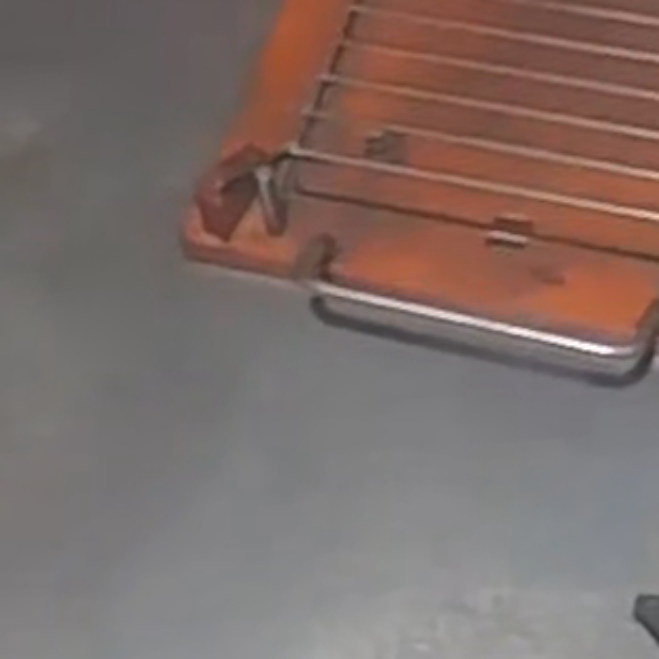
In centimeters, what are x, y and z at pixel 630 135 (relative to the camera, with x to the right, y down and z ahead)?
(11.7, -7.6, 61.4)

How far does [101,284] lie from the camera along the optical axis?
0.605 metres

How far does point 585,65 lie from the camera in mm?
642

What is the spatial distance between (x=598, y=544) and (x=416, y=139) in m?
0.178

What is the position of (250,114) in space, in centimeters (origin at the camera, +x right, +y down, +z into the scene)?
(-3.2, -8.7, 64.0)

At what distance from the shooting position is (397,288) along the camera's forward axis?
0.586m

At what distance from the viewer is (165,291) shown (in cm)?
60.1

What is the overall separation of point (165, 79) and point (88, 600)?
22.7 cm

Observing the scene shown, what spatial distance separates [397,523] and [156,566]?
8.4 centimetres

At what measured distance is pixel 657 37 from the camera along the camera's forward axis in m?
0.644

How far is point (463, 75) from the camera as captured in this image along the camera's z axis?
2.115 feet

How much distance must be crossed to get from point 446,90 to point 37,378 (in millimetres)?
200

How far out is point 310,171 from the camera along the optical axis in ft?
2.036

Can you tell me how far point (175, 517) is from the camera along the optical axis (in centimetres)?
55.4

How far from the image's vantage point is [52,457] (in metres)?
0.567

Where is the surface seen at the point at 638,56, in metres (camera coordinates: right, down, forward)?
(0.126, -0.111, 0.640)
